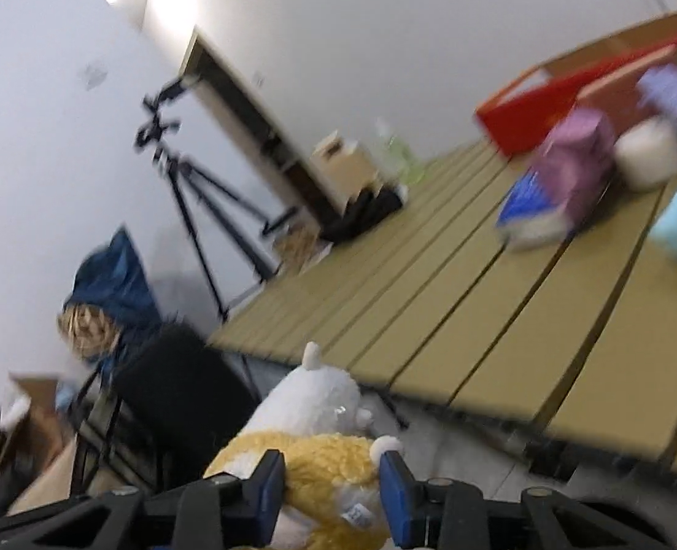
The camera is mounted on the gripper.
Question: From this vantage point, how far off is pixel x=163, y=120? Use a full sentence.
Answer: From the viewpoint of this photo, pixel x=163, y=120 is 56.8 in away.

Question: I need to know which of pixel x=98, y=321 and pixel x=244, y=355 is farther from the camera. Use a full sentence.
Answer: Of pixel x=98, y=321 and pixel x=244, y=355, the one sitting further away is pixel x=98, y=321.

Question: From where this photo was taken, how far away is pixel x=9, y=201? Use a full sentence.
Answer: From the viewpoint of this photo, pixel x=9, y=201 is 46.7 in away.

Question: How far away does pixel x=556, y=339 sit from the point where this was shot? Use a full sentence.
Answer: The range from the camera to pixel x=556, y=339 is 8.0 in.

